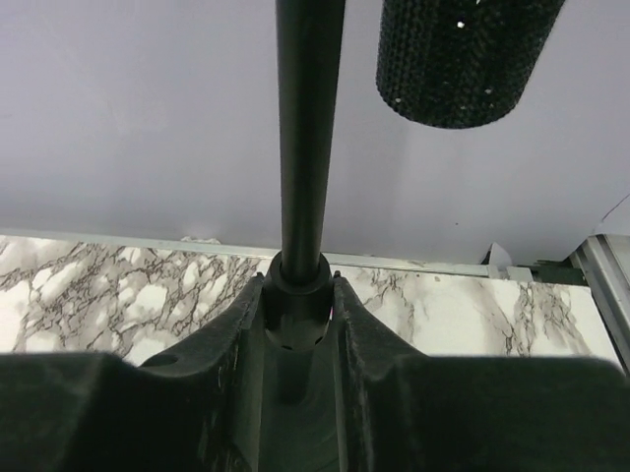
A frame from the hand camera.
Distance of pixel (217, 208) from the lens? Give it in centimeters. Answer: Its depth is about 31.9cm.
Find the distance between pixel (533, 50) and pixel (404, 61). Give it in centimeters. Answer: Approximately 2.8cm.
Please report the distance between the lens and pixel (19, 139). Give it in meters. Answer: Approximately 0.272m.
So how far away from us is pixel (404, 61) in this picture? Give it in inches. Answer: I'd estimate 3.3in.
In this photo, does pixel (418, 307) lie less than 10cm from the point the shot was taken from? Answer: no
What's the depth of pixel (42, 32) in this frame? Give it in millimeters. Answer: About 214mm.
